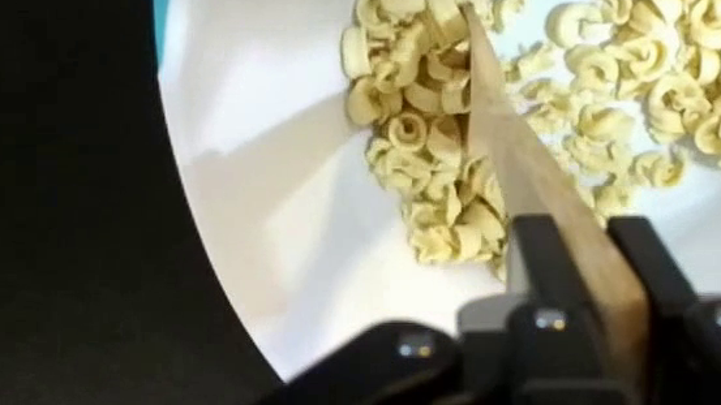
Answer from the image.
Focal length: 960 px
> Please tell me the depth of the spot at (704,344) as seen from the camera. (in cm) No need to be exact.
12 cm
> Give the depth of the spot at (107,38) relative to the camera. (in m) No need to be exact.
0.44 m
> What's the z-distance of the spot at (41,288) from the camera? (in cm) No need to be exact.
47 cm
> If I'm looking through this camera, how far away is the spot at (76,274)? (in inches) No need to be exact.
18 in
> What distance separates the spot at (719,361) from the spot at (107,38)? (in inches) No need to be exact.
15 in
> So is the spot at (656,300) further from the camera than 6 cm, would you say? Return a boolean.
True
